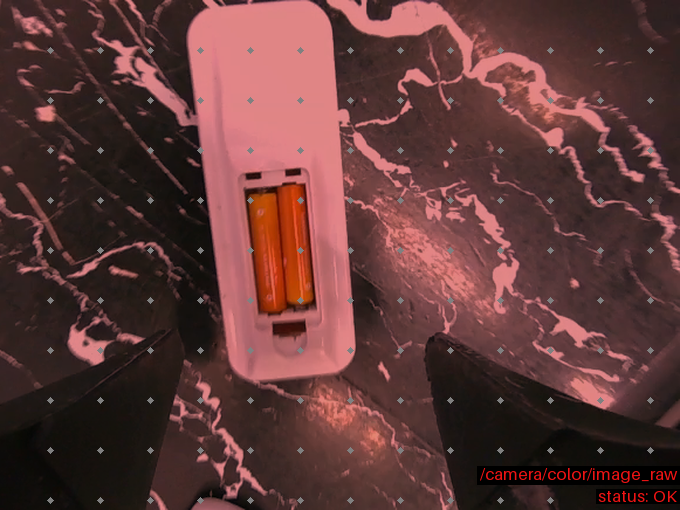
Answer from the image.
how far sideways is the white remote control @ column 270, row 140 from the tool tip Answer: That's 11 millimeters left.
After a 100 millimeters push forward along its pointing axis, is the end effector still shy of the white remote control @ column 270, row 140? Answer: No.
